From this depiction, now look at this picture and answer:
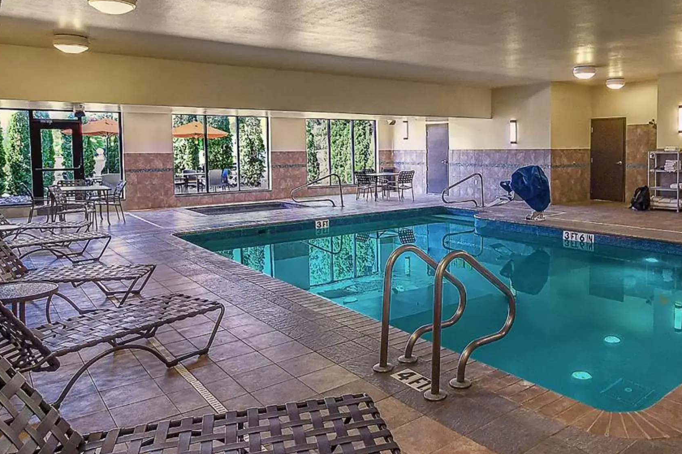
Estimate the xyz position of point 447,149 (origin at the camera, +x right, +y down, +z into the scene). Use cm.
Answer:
(291, -210, 1491)

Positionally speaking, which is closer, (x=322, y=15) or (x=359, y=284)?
(x=322, y=15)

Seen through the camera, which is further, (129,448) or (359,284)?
(359,284)

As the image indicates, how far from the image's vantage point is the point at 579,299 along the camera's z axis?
5.92m

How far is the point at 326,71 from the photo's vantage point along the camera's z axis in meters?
9.69

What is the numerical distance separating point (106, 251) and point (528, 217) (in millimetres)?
6464

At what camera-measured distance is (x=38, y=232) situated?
7.99 m

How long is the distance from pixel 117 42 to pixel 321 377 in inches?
228

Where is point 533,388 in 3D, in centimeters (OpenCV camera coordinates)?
(105, 87, 303)

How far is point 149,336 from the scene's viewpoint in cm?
351

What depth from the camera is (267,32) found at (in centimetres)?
655

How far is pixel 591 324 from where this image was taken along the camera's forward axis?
5121mm

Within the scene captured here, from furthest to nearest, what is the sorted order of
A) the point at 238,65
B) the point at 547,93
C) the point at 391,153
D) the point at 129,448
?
1. the point at 391,153
2. the point at 547,93
3. the point at 238,65
4. the point at 129,448

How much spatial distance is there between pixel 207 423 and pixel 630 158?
36.8 feet

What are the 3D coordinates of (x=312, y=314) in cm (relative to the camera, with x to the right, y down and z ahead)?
(-19, 66, 458)

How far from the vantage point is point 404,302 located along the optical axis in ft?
20.2

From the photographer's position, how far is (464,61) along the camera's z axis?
8392 millimetres

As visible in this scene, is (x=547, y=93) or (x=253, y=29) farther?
(x=547, y=93)

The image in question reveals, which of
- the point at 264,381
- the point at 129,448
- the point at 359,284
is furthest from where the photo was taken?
the point at 359,284

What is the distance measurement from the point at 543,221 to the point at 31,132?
1057 cm

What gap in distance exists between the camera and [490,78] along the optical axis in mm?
10510

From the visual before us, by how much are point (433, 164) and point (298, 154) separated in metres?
3.85

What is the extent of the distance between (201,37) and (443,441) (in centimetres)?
583
